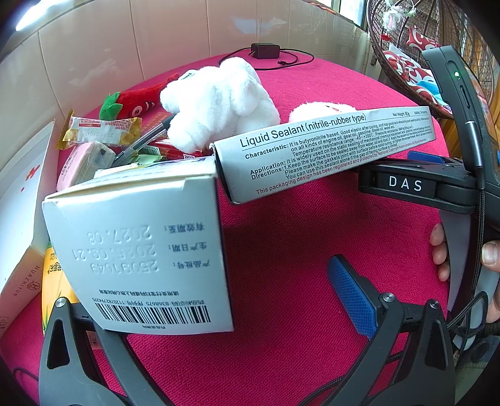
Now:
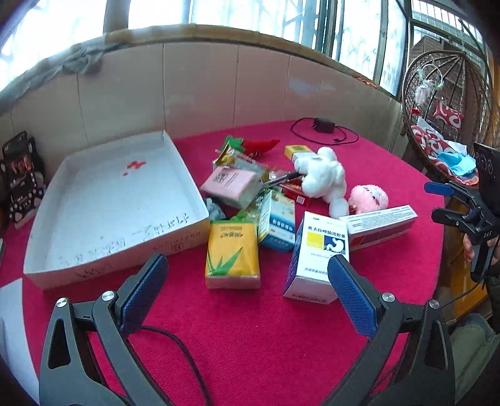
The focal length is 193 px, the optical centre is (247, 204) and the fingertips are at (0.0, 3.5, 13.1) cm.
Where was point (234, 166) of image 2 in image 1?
[77, 142]
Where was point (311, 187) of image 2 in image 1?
[184, 133]
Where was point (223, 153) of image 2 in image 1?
[66, 128]
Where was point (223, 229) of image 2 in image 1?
[51, 258]
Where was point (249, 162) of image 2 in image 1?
[97, 126]
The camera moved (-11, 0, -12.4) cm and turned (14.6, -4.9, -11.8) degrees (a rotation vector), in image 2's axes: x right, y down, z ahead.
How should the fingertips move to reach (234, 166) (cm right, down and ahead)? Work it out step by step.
In image 1: (77, 142)
Lens distortion: too large to triangulate
Depth: about 26.6 cm
Right of the camera = (x - centre x) * depth / focal length = (234 - 247) * 26.6 / 193 = -1.8 cm
Down from the camera = (y - centre y) * depth / focal length = (166 - 204) * 26.6 / 193 = -5.2 cm
Offset = (right, down, depth) - fingertips = (-1.8, -5.2, 26.6) - (0.0, 3.5, 13.1) = (-1.8, -8.7, 13.5) cm
Between the fingers? no
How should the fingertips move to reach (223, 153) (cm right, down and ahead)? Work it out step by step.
In image 1: (66, 128)
Lens distortion: too large to triangulate
Depth: about 26.1 cm
Right of the camera: about -3.4 cm
Down from the camera: about -7.1 cm
Offset = (right, down, depth) - fingertips = (-3.4, -7.1, 26.1) - (0.0, 3.5, 13.1) = (-3.4, -10.6, 13.0) cm
Between the fingers? no
